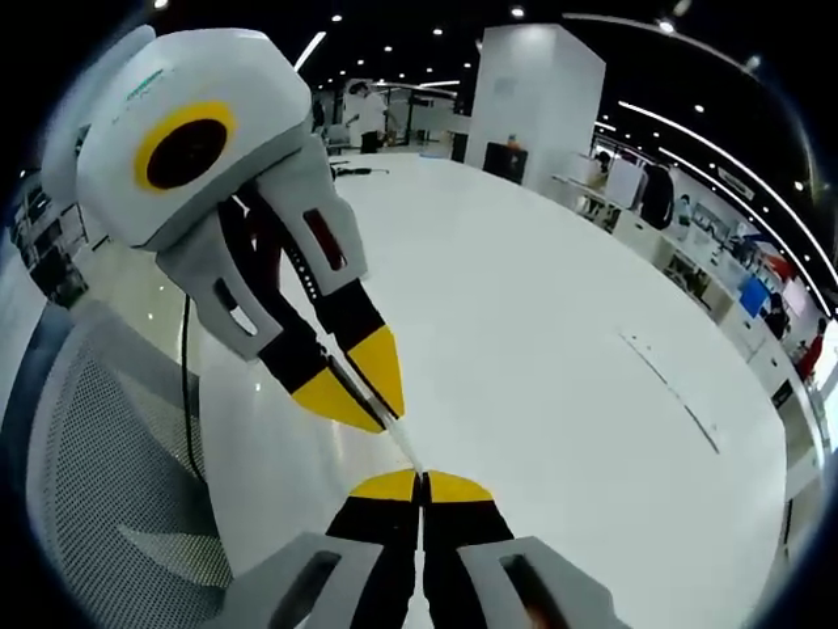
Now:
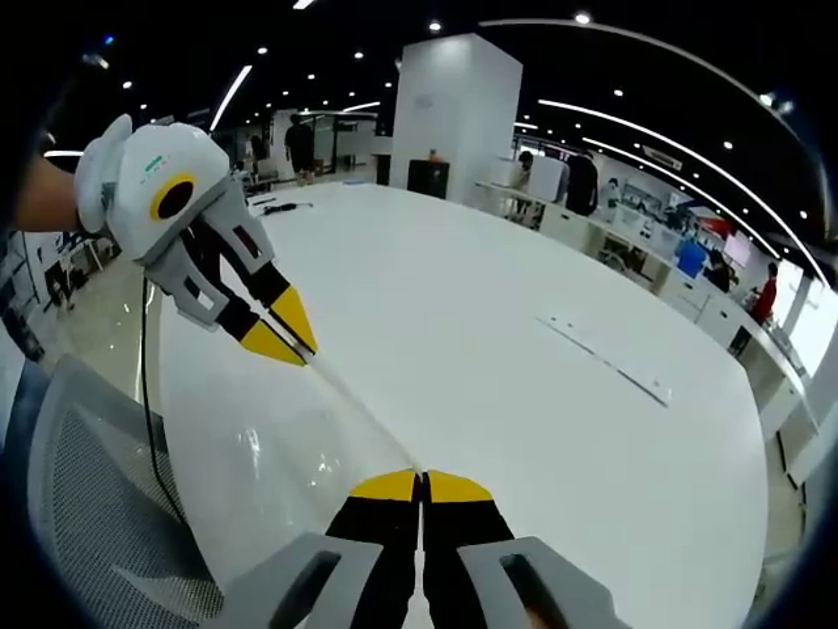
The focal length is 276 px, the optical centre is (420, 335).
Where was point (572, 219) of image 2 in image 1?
[646, 230]
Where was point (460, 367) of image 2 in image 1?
[539, 374]
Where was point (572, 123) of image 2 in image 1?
[651, 131]
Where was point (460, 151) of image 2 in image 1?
[538, 141]
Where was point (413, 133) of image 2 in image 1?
[491, 116]
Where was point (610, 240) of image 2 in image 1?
[678, 259]
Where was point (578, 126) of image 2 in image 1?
[656, 135]
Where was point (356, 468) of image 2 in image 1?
hidden
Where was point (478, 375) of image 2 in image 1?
[556, 387]
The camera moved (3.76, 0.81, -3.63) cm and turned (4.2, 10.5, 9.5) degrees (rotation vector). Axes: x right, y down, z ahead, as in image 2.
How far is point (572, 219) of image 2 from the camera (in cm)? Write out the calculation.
In image 1: (646, 230)
Lens distortion: too large to triangulate
Estimated depth ≈ 179.2 cm
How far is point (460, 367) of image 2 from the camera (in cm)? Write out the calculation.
In image 1: (539, 374)
Lens distortion: too large to triangulate
Estimated depth ≈ 35.0 cm
